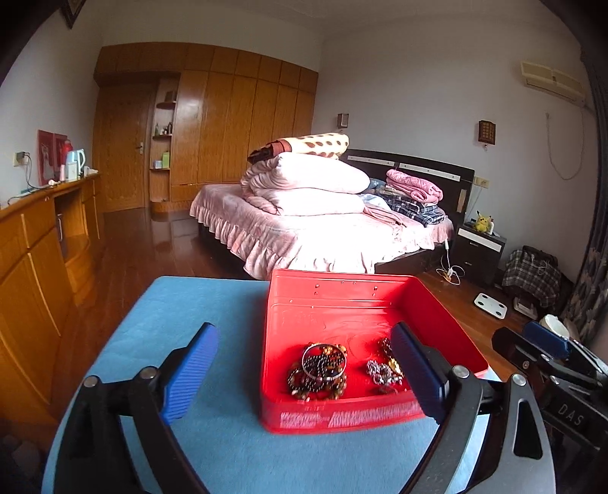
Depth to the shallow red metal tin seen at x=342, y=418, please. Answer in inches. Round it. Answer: 7 inches
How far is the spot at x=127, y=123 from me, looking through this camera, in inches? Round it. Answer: 89 inches
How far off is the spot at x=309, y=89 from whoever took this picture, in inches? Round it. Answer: 128 inches
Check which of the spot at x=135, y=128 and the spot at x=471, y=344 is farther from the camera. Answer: the spot at x=135, y=128
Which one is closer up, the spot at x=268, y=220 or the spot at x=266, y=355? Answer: the spot at x=266, y=355
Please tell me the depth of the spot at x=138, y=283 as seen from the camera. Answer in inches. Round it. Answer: 49 inches
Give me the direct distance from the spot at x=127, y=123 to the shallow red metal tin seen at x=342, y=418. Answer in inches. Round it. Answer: 159 inches
